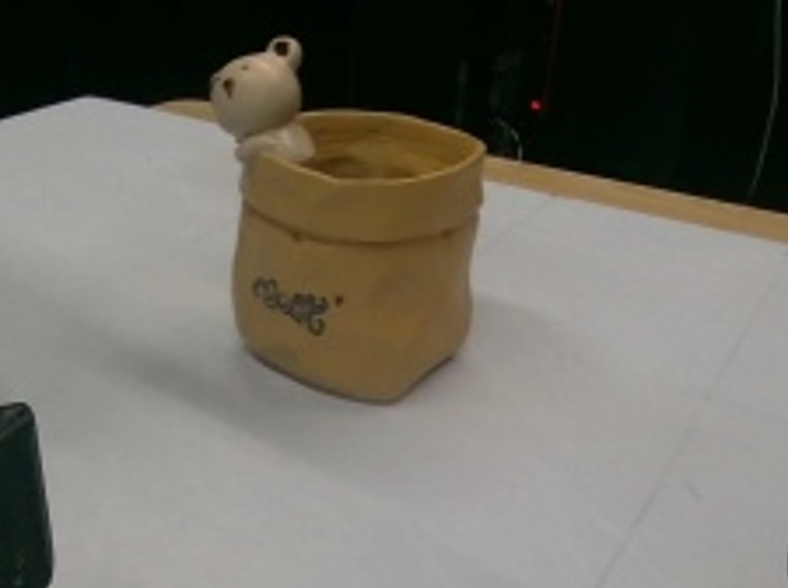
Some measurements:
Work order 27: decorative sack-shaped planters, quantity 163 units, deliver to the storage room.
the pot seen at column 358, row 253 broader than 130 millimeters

No

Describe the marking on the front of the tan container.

dark, curly lettering

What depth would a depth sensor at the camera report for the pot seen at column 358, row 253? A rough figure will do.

About 225 millimeters.

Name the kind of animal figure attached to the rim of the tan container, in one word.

bear

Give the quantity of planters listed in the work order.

163 units

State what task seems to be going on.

approaching the container, perhaps to grasp it

